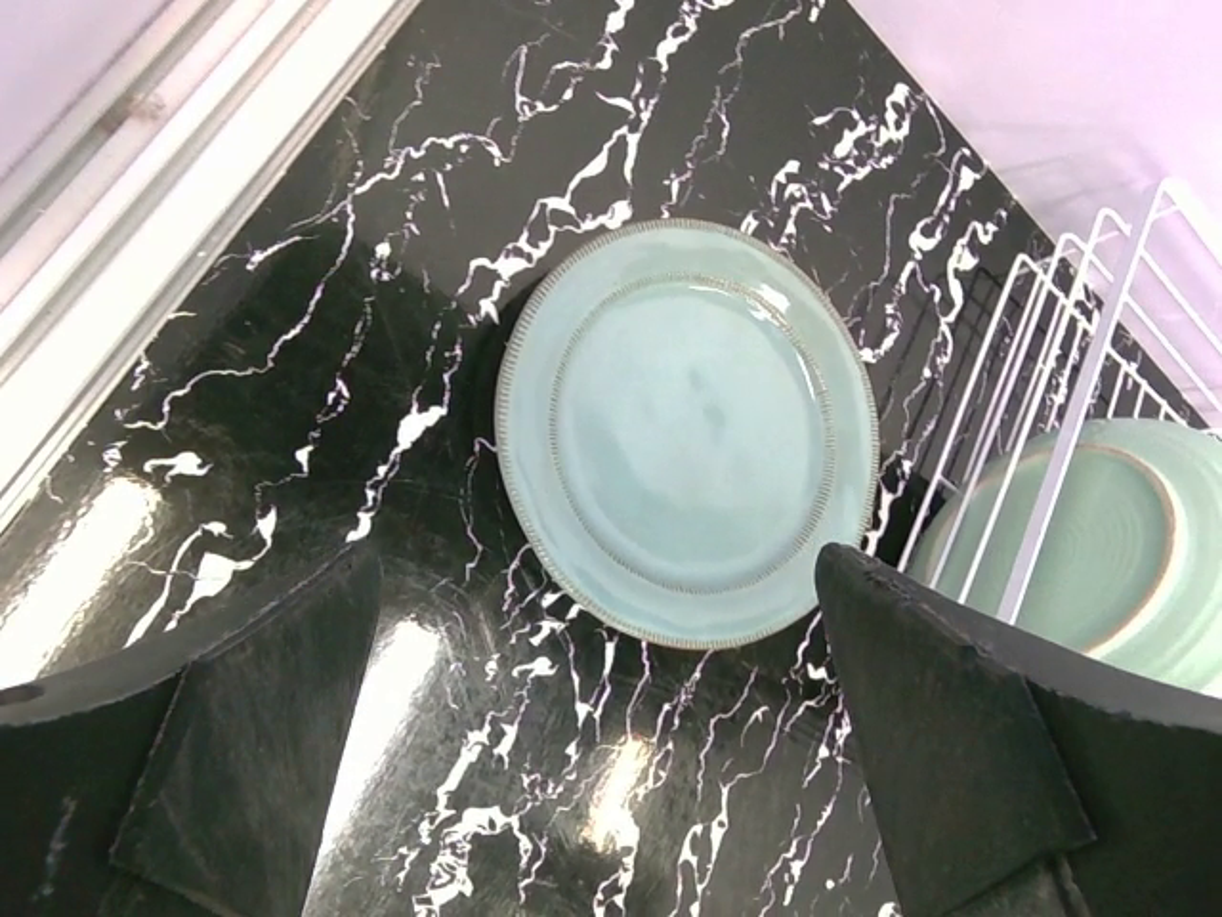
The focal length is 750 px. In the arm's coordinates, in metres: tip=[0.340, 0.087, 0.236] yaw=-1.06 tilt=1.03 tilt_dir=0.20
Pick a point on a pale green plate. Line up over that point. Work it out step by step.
Pale green plate: at (690, 425)
Where the gripper would land: (389, 540)
Error right in the picture ≈ 0.151 m
Error up in the picture ≈ 0.062 m
Picture right, in the arm's axes = (cos(yaw), sin(yaw)) = (cos(-1.06), sin(-1.06)) = (0.489, -0.872)
Picture up, in the arm's axes = (-sin(yaw), cos(yaw)) = (0.872, 0.489)
Move = error right × picture right + error up × picture up = 0.151 × (0.489, -0.872) + 0.062 × (0.872, 0.489) = (0.128, -0.101) m
New position = tip + move = (0.340, 0.087) + (0.128, -0.101) = (0.468, -0.014) m
Distance to move = √(0.128² + (-0.101)²) = 0.163 m
Lined up before the move (within 0.02 m)? 0.163 ≥ 0.02, so no
